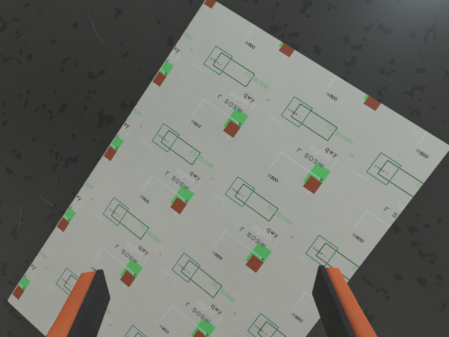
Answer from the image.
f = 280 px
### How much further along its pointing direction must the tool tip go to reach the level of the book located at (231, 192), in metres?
0.054

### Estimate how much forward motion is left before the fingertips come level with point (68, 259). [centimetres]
5.1

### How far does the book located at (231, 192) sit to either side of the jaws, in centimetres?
1.1 to the right

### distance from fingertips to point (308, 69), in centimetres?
11.5

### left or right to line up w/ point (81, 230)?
left

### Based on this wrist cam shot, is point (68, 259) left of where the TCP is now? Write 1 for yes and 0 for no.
1

